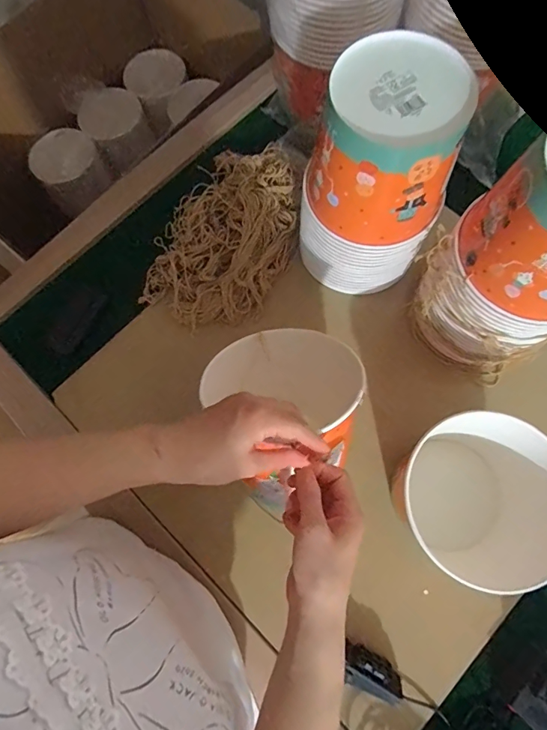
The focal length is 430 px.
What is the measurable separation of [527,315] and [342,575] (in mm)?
306

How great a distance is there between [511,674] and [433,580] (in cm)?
11.5

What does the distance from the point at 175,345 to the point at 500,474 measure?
1.490ft

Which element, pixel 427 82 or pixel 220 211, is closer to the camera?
pixel 427 82

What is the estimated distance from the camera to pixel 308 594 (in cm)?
32.0

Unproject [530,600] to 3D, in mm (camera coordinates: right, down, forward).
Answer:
(293, 269, 491)

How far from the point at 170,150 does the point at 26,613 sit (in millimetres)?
649

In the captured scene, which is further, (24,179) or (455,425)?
(24,179)

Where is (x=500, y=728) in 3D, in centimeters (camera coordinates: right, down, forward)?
(24.1, 38.6, 45.6)

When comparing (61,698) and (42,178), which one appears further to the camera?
(42,178)

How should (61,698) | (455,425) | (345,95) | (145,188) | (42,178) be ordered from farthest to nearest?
(42,178) → (145,188) → (455,425) → (345,95) → (61,698)

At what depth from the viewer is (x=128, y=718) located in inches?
9.13

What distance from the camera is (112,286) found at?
0.628m

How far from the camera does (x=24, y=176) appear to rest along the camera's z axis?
1148mm

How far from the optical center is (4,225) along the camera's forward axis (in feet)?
4.044

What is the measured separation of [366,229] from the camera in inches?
18.47

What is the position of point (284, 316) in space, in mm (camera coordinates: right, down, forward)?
(15, -69, 610)

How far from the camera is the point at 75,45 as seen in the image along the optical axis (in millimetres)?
1038

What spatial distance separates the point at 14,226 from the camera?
4.110 ft

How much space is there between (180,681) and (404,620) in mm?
325

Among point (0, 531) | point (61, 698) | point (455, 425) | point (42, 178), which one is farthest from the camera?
point (42, 178)

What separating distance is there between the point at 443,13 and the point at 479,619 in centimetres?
72.1

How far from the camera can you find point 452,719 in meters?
0.478
